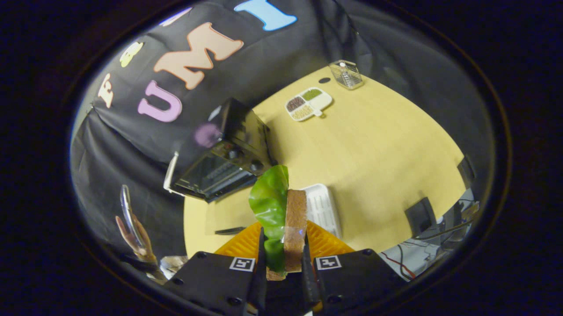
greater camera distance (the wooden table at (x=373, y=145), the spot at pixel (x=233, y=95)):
The spot at pixel (x=233, y=95).
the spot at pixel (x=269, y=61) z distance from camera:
48.4 cm.
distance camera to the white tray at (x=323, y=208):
28.7 cm.
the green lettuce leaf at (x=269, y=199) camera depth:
11.4 cm.
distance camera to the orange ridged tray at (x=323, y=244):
8.8 cm.
